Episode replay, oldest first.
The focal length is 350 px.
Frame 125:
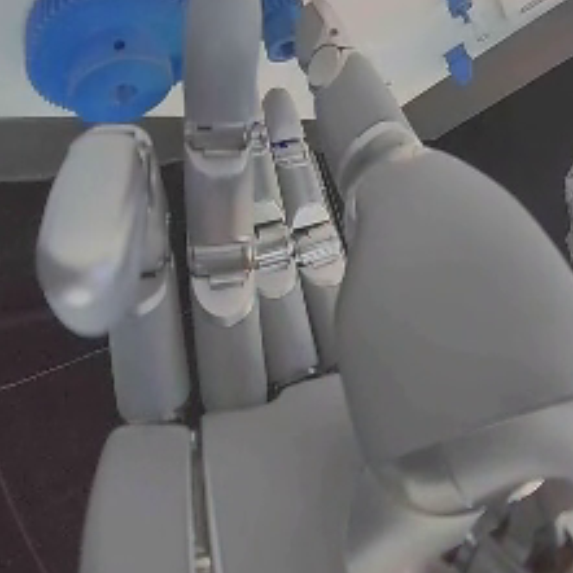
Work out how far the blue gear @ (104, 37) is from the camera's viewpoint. 3.5 inches
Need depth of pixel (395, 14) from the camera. 6.7 inches
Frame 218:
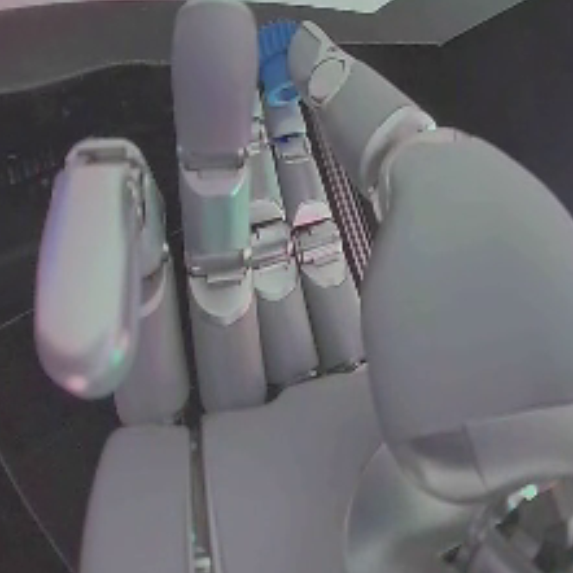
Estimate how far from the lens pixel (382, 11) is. 11.5 inches
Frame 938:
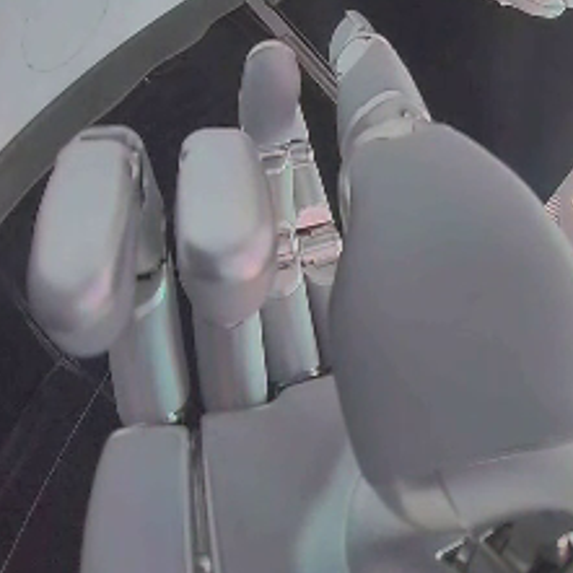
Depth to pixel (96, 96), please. 10.7 inches
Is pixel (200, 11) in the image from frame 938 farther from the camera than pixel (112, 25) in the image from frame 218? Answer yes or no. yes
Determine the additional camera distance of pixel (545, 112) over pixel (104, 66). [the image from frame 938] 30.1 inches
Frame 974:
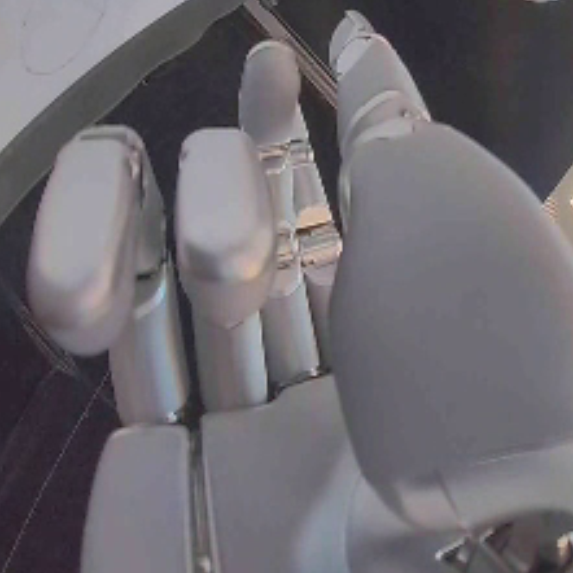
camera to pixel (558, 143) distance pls 42.1 inches
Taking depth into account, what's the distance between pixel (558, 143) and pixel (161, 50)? 57.4 inches
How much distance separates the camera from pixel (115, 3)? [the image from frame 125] 3.3 inches
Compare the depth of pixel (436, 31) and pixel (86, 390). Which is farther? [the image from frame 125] pixel (86, 390)
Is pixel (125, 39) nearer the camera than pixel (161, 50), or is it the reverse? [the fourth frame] pixel (125, 39)
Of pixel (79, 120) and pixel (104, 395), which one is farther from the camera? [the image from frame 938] pixel (104, 395)
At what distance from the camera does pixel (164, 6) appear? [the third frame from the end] 6.1 inches
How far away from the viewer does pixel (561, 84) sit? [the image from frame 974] 36.9 inches
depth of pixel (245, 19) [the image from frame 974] 33.8 inches
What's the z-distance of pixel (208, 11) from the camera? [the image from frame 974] 13.7 inches
